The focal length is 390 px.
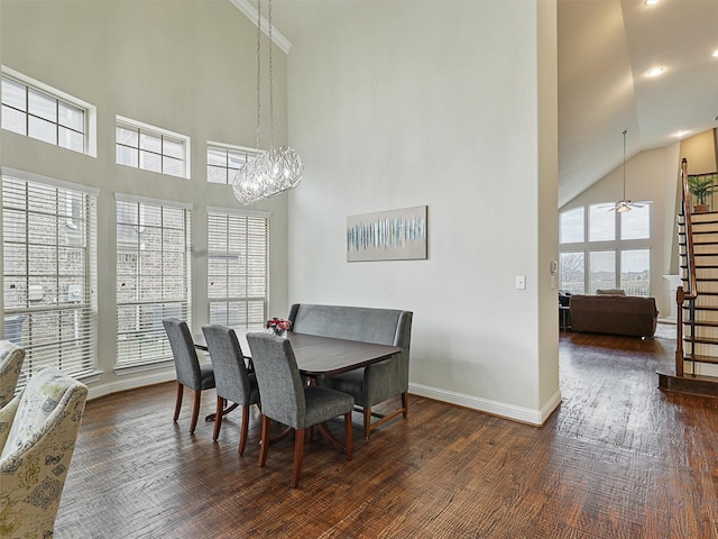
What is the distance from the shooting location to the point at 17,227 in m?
3.44

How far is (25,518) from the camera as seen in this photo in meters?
1.19

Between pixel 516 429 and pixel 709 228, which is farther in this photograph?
pixel 709 228

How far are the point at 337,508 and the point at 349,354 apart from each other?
1.07m

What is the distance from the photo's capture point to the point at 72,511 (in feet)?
7.09

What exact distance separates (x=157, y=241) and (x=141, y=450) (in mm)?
2515

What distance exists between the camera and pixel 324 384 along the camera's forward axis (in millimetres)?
3518

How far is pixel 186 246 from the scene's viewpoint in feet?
15.8

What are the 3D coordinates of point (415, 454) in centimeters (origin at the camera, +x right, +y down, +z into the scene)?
(41, 134, 282)

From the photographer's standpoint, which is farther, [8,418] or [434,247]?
[434,247]

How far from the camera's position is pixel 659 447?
2.92 metres

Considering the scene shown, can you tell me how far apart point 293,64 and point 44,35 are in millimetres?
3040

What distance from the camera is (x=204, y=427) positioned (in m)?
3.34

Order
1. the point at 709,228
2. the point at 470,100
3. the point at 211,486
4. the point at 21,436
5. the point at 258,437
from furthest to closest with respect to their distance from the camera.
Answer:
the point at 709,228 → the point at 470,100 → the point at 258,437 → the point at 211,486 → the point at 21,436

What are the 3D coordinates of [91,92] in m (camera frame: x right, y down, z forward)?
(-2.73, -1.81, 3.96)

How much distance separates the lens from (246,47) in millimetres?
5371

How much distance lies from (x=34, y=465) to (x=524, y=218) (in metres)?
3.49

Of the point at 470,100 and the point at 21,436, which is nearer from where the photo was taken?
the point at 21,436

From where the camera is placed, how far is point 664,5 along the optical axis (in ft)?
15.3

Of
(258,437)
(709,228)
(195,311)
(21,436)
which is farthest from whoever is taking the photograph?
(709,228)

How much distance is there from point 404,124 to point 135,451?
12.9ft

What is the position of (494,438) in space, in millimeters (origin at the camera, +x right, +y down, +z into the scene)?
(1076, 1344, 3090)

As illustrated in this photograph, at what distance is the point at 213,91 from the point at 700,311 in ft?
22.9
